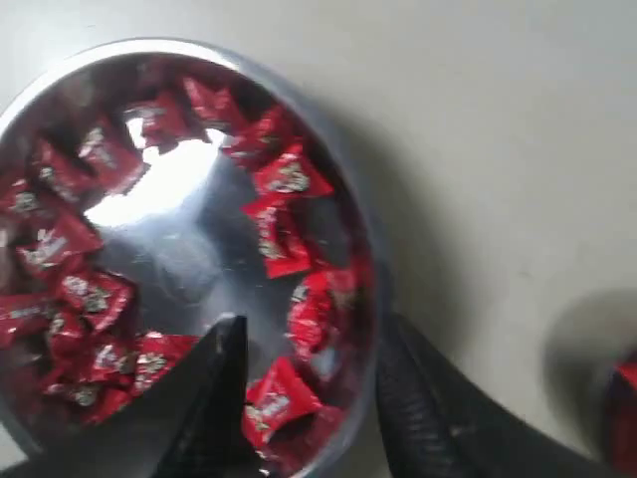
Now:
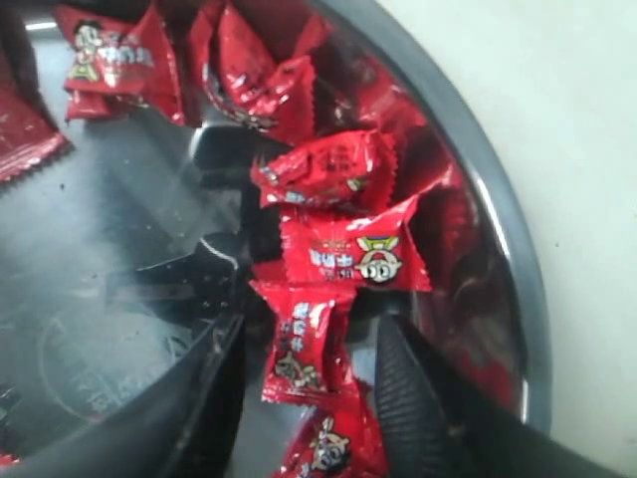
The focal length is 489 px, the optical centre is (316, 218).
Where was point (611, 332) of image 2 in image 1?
[477, 200]
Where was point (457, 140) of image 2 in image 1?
[295, 102]
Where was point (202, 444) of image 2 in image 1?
on the gripper
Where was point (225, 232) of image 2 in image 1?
[230, 191]
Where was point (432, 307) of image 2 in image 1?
[339, 203]
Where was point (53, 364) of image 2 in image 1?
[163, 278]
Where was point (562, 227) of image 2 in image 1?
[421, 142]
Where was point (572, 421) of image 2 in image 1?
[468, 267]
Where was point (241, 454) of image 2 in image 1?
[262, 315]
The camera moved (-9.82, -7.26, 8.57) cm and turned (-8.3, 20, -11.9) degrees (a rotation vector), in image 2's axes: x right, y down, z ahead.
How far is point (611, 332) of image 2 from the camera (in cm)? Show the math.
Match in image 1: (477, 200)
Lens distortion: small
Corrected for the turn = (477, 200) rotated by (8.3, -20, 11.9) degrees = (310, 146)
Shift in x = 310 - 611 = -301 px
Pixels from centre = 310 - 316 = -6 px
Depth = (focal length * move right - pixels from centre * move ahead) / shift = (489 * (-9.82) - (-6) * 8.57) / (-301) = (-4801.98 - (-51.42)) / (-301) = -4750.56 / (-301) = 15.8 cm
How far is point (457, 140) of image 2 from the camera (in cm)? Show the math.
Match in image 1: (295, 102)
Lens distortion: small
Corrected for the turn = (295, 102) rotated by (8.3, -20, 11.9) degrees = (146, -9)
Shift in x = 146 - 457 = -311 px
Pixels from centre = 146 - 316 = -170 px
Depth = (focal length * move right - pixels from centre * move ahead) / shift = (489 * (-9.82) - (-170) * 8.57) / (-311) = (-4801.98 - (-1456.9)) / (-311) = -3345.08 / (-311) = 10.8 cm
